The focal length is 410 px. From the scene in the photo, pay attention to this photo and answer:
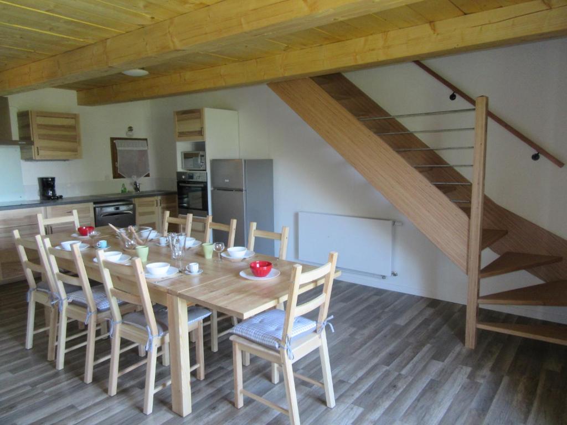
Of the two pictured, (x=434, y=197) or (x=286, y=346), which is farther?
(x=434, y=197)

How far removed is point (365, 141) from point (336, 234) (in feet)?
4.83

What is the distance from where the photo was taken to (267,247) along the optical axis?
5238 mm

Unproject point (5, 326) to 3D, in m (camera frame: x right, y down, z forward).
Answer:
(-2.44, 1.01, 3.58)

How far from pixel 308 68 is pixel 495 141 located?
5.95 feet

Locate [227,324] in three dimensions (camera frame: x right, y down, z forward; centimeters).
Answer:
(-49, 99, 361)

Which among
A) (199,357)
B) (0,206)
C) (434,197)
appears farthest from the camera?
(0,206)

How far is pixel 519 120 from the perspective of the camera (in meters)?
3.55

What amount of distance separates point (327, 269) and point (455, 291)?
2.41m

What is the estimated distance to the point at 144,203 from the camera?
572cm

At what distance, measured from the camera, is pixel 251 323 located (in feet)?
7.79

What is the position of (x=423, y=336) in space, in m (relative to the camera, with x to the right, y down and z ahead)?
(1.14, 1.02, 3.33)

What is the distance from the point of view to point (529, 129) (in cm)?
351

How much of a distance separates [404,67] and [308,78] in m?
1.02

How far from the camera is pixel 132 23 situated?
2852 millimetres

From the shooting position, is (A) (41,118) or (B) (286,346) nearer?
(B) (286,346)

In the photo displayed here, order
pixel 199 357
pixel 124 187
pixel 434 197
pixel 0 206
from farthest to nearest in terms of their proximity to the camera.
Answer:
pixel 124 187 → pixel 0 206 → pixel 434 197 → pixel 199 357

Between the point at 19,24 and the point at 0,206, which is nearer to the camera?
the point at 19,24

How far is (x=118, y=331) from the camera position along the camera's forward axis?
8.21ft

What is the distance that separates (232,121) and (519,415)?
4423mm

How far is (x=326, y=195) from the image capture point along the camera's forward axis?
482cm

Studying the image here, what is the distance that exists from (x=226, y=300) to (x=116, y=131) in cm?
489

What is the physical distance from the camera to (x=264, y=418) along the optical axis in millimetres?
2312
